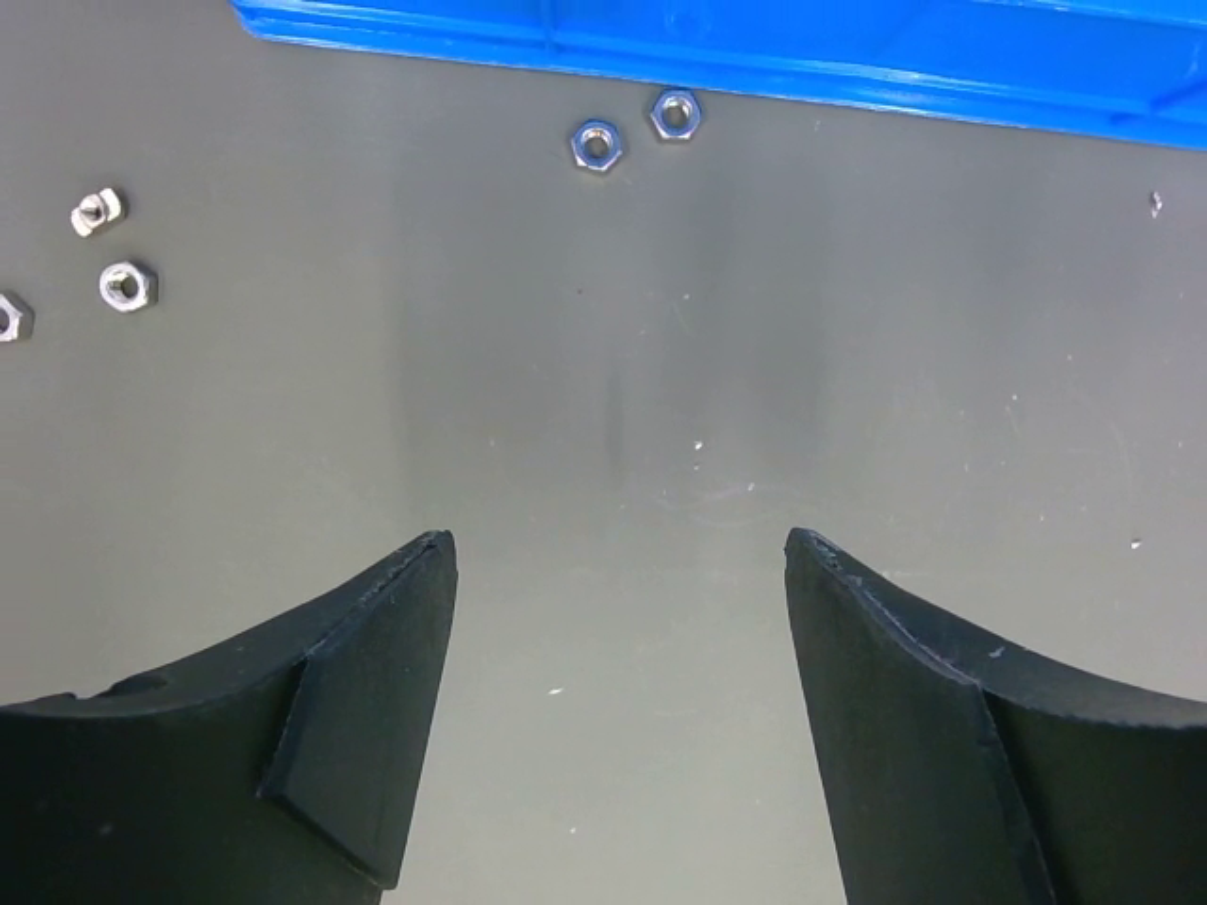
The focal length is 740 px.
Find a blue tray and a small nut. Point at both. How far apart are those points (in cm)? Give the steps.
Blue tray: pixel (1096, 66), depth ≈ 17.0 cm
Small nut: pixel (127, 283), depth ≈ 21.4 cm
Gap across the image ≈ 25.9 cm
Depth gap = 21.4 - 17.0 = 4.4 cm
Straight-line distance = √(gap across the image² + depth gap²) = √(25.9² + 4.4²) = 26.3 cm
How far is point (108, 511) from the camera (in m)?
0.225
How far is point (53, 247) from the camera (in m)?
0.212
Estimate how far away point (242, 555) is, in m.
0.229
